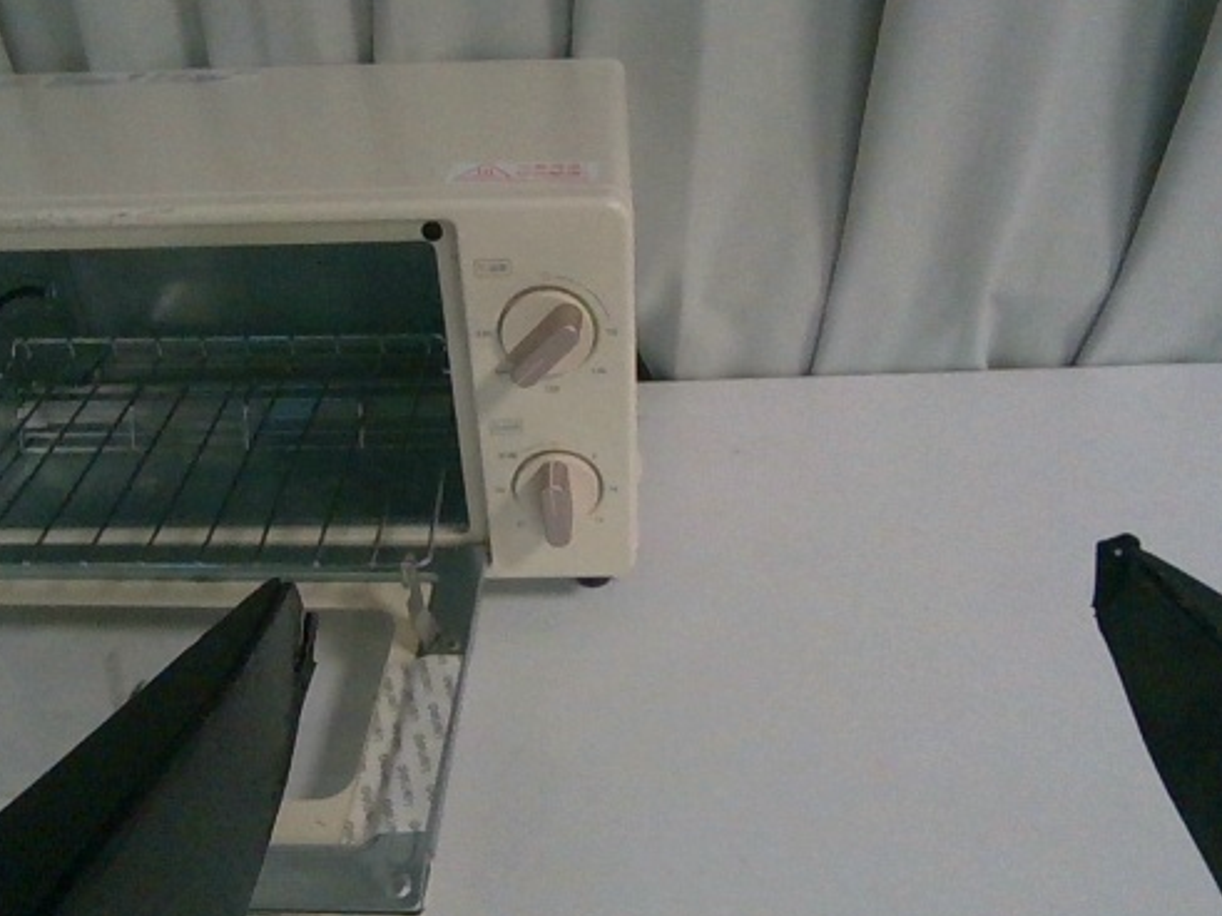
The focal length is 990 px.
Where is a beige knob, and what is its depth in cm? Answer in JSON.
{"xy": [548, 329], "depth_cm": 35.5}
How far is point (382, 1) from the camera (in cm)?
49.5
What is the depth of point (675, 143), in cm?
53.0
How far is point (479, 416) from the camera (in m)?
0.387
